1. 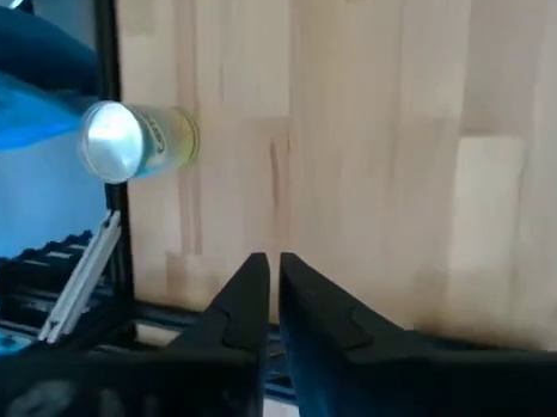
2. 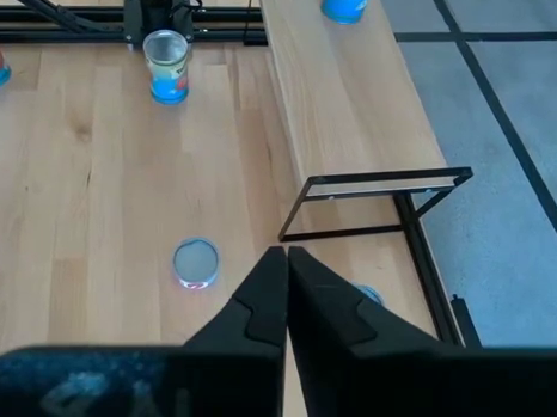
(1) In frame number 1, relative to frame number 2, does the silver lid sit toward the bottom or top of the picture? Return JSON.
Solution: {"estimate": "bottom"}
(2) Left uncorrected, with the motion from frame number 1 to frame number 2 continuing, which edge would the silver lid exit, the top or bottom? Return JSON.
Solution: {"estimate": "top"}
